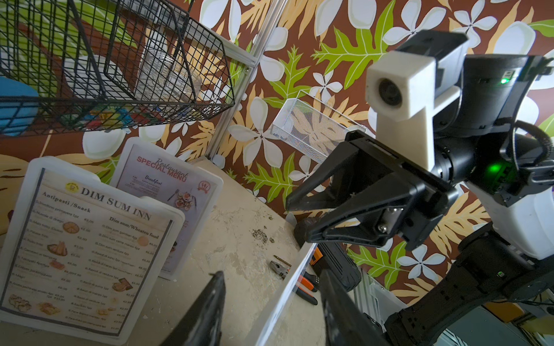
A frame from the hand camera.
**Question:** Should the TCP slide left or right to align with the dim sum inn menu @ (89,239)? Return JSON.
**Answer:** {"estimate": "left"}

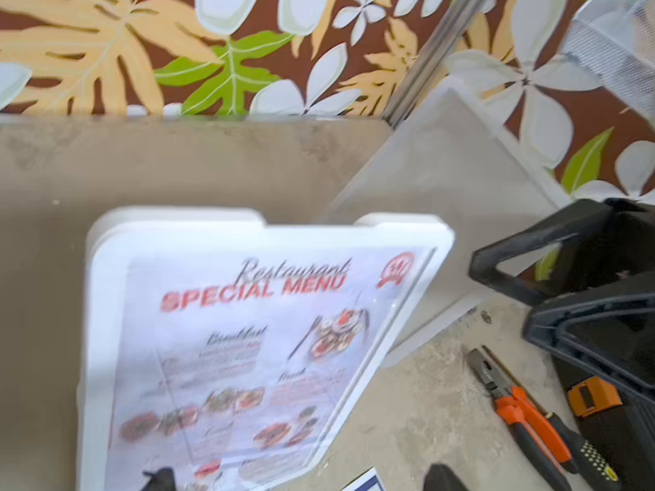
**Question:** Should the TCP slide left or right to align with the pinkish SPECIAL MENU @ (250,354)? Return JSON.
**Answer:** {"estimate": "left"}

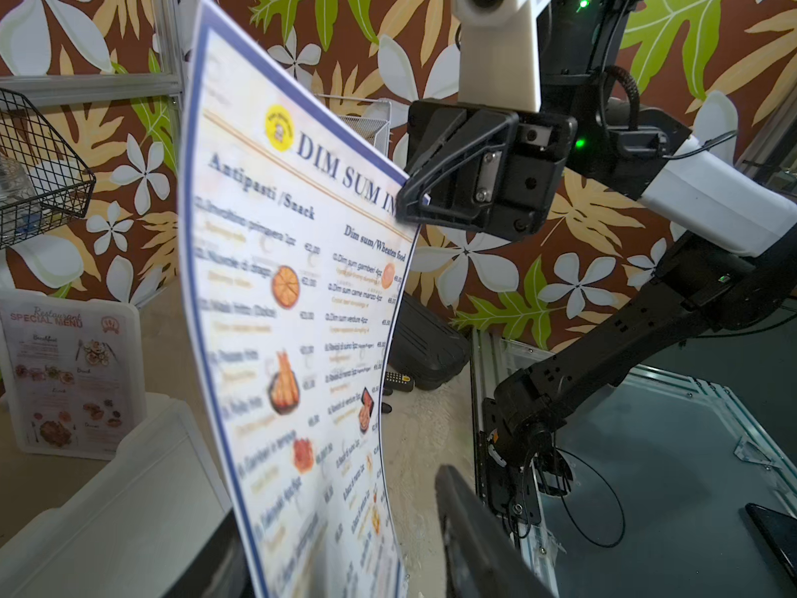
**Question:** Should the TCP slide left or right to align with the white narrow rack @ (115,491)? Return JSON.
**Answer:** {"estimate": "left"}

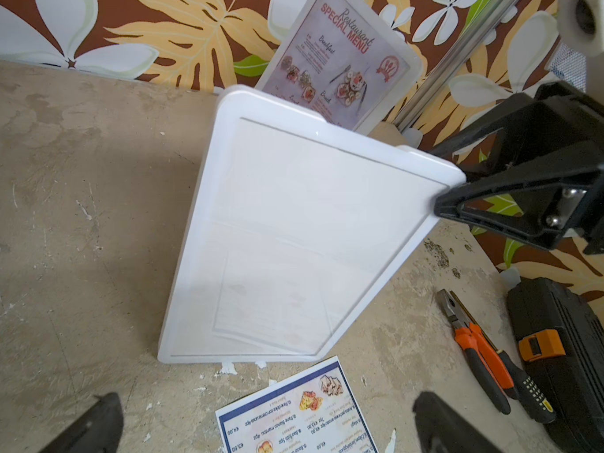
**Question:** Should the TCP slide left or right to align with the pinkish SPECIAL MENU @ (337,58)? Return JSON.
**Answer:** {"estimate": "right"}

